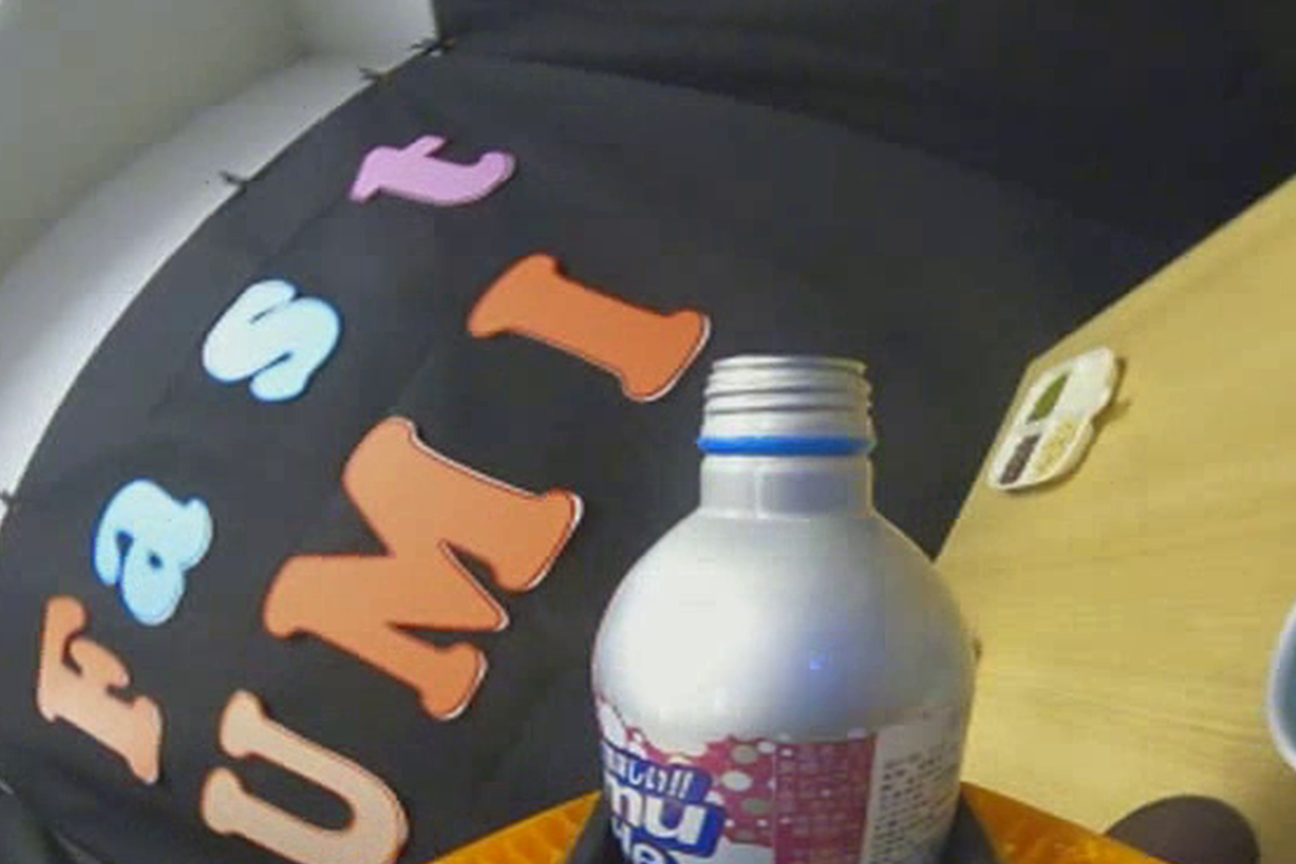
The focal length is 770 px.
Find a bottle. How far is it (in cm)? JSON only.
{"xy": [783, 714], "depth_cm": 10.0}
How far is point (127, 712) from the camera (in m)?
0.653
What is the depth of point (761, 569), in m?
0.107
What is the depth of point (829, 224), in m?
0.714
